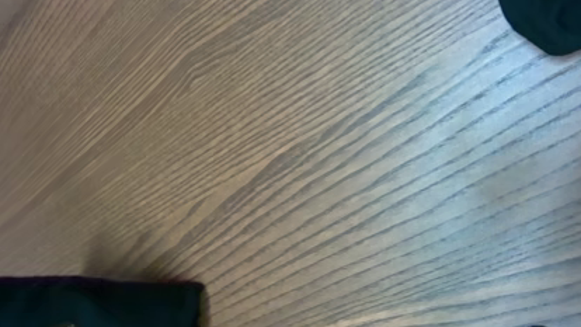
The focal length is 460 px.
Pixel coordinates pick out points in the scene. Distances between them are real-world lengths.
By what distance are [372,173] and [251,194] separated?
9.5cm

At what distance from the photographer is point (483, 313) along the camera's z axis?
0.255 m

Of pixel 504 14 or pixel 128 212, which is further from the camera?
pixel 128 212

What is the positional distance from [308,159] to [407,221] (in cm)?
7.7

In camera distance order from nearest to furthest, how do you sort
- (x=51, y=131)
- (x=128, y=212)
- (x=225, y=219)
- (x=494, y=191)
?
1. (x=494, y=191)
2. (x=225, y=219)
3. (x=128, y=212)
4. (x=51, y=131)

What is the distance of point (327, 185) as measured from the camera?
0.299 meters

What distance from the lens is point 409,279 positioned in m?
0.276

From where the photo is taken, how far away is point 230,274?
35.0 cm

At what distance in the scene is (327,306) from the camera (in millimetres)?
308

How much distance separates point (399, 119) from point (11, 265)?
478mm

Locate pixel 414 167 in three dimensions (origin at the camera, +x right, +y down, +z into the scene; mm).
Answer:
(74, 3, 268)

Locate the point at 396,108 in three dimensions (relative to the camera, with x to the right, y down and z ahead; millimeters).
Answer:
(63, -32, 271)

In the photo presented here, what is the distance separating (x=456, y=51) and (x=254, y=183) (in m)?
0.161

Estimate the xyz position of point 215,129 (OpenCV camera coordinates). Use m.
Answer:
(-0.056, -0.025, 0.344)

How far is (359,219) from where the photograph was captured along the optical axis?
28.9 centimetres

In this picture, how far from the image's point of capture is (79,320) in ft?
1.151

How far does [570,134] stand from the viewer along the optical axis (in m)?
0.225

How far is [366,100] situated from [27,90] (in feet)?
1.196

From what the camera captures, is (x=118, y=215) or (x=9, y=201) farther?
(x=9, y=201)

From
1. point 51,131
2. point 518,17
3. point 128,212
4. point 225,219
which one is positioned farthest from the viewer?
point 51,131

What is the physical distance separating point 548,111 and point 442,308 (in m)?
0.126

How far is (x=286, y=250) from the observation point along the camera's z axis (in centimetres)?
32.1

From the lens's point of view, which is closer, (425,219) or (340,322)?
(425,219)
